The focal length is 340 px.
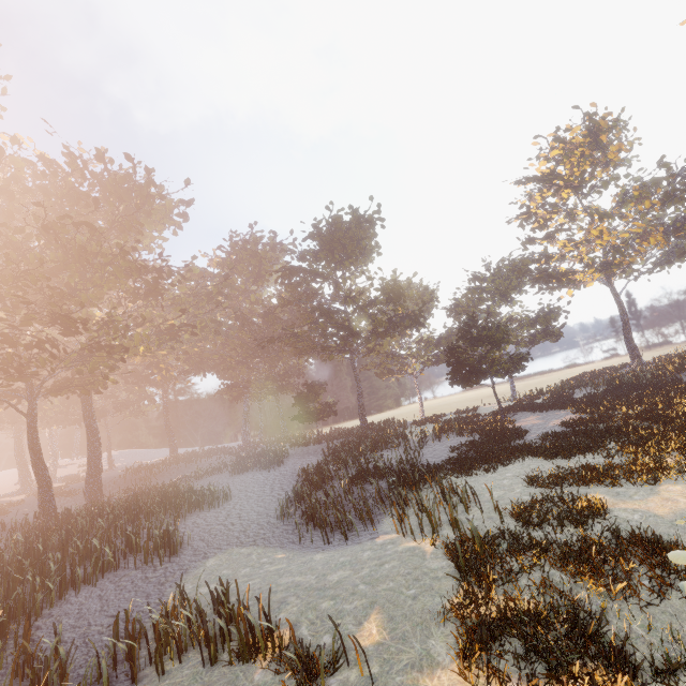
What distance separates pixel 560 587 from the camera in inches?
279

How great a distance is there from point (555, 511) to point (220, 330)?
38.0 metres

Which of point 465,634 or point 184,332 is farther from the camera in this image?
point 184,332

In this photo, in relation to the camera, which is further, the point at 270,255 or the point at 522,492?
the point at 270,255

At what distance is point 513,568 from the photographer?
8.67 meters

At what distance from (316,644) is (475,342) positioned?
2536 cm

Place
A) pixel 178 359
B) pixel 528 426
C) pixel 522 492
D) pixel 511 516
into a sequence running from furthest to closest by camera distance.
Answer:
1. pixel 178 359
2. pixel 528 426
3. pixel 522 492
4. pixel 511 516

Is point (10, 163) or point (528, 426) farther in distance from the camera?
point (10, 163)

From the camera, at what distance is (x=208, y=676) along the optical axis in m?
7.45

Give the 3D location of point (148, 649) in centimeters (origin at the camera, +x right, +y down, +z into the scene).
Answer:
(-474, 745, 835)

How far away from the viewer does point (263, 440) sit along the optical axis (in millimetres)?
58594

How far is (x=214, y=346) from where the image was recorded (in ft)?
163

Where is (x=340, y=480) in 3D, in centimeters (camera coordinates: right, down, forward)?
(-18, 904, 2250)

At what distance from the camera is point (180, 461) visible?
51500mm

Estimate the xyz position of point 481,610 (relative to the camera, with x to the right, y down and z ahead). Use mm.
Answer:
(3027, 5832, 7480)

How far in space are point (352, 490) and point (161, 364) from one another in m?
38.5

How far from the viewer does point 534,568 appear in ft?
27.8

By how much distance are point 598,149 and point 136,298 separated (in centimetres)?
5497

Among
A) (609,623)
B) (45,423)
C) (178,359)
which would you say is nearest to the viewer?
(609,623)

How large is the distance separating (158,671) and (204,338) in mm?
37656

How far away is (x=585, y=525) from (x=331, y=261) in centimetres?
3426

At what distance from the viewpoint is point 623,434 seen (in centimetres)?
1677

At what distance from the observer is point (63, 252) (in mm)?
24766
